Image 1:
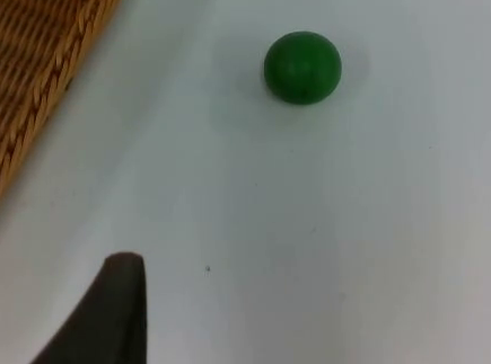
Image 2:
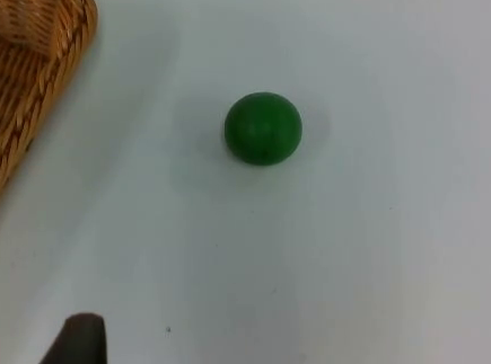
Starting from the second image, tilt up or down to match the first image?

down

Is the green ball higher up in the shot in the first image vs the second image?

yes

